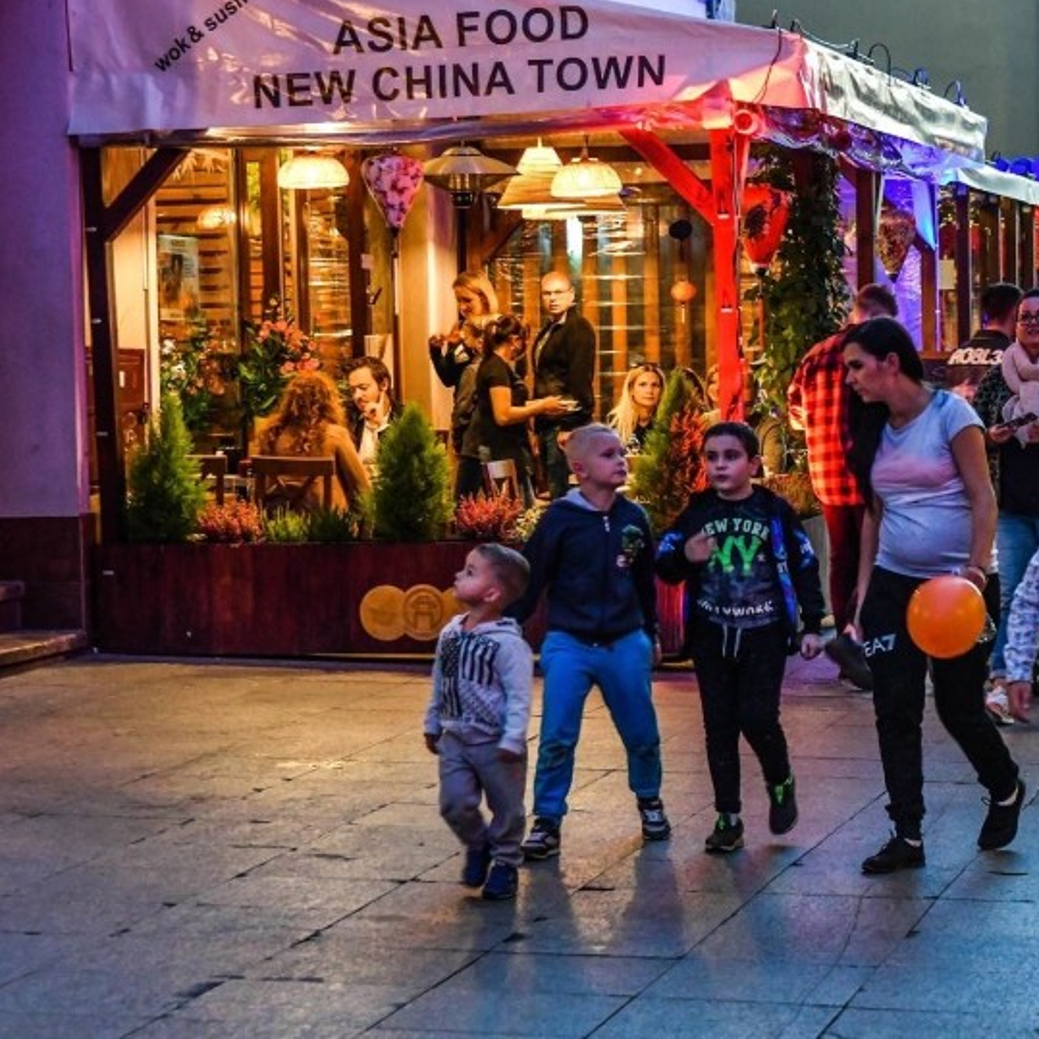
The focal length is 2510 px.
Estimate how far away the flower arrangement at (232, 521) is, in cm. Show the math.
Edges: (198, 520), (266, 520)
Physical span: about 35.2 cm
Span in the image = 266 - 198 = 68 px
Distance from the camera = focal length * physical span / span in the image = 2510 * 35.2 / 68 = 1299.3 cm
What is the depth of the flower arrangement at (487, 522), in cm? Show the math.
Edges: (453, 516), (521, 516)
Physical span: about 34.6 cm
Span in the image = 521 - 453 = 68 px
Distance from the camera = focal length * physical span / span in the image = 2510 * 34.6 / 68 = 1277.1 cm
